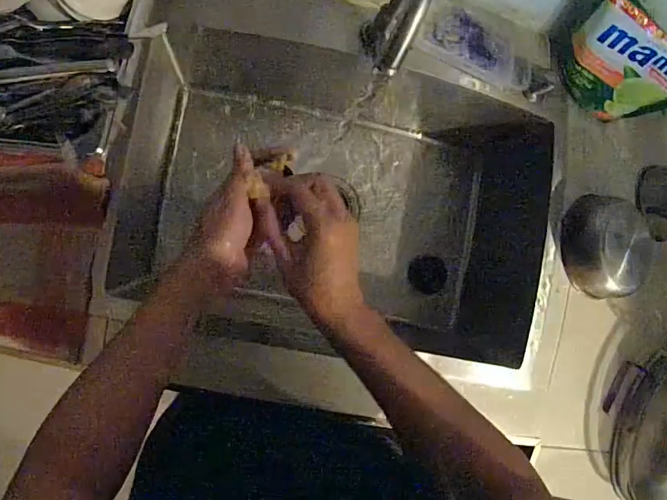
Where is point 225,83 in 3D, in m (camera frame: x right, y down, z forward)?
(-0.161, -0.272, 0.737)

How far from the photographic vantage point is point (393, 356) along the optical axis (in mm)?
440

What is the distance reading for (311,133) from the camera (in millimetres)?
785

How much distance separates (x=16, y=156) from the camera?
1.461 feet

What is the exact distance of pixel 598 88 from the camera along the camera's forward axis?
1.951ft

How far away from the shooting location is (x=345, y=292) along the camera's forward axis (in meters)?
0.441

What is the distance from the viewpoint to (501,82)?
2.030 feet

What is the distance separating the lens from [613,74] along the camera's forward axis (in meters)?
0.549

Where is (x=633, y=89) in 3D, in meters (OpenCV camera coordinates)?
(0.427, -0.230, 0.554)

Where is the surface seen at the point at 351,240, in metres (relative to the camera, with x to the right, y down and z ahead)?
(0.017, -0.009, 0.451)

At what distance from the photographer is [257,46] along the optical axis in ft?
2.420

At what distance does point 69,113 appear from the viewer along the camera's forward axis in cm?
44.5
